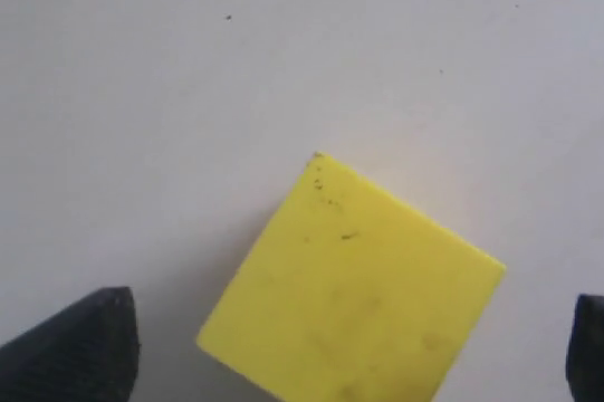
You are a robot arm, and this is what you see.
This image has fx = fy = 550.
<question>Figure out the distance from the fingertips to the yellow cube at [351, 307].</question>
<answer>About 2.2cm.</answer>
